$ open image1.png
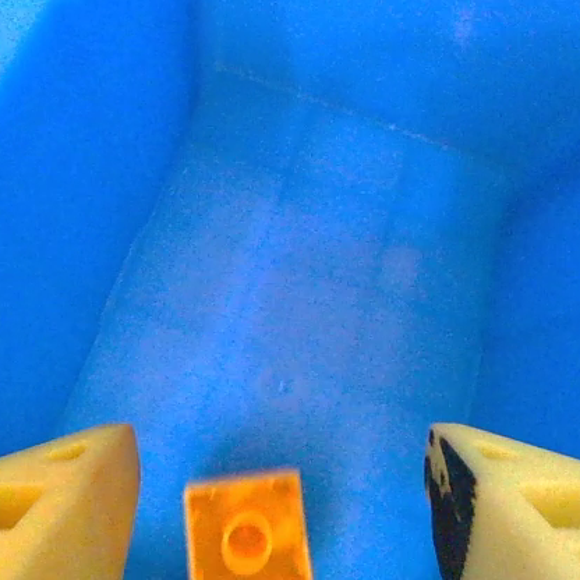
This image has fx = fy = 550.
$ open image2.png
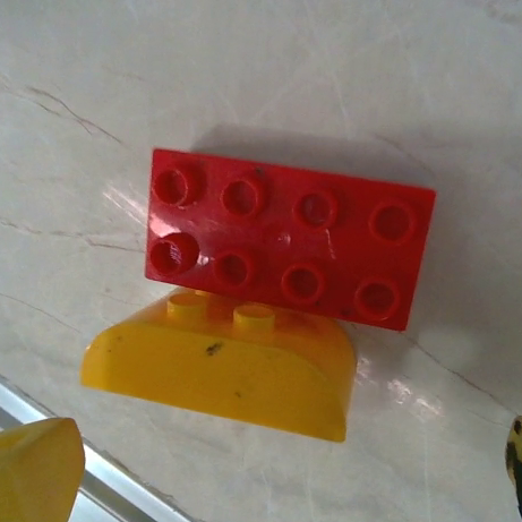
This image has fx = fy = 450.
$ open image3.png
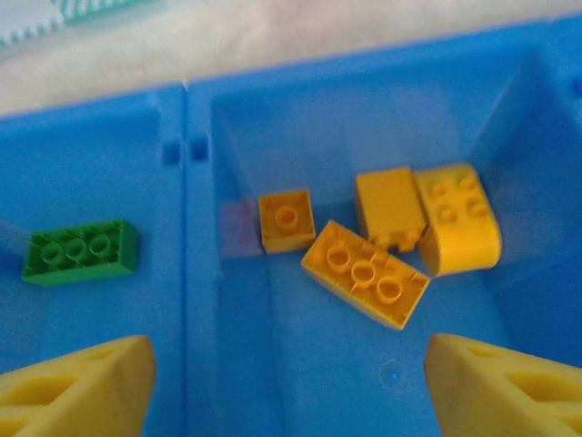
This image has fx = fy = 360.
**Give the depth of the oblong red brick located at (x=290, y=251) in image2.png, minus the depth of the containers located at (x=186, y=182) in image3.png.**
-34 mm

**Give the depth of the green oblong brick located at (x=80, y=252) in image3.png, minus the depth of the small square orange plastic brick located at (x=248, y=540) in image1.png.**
75 mm

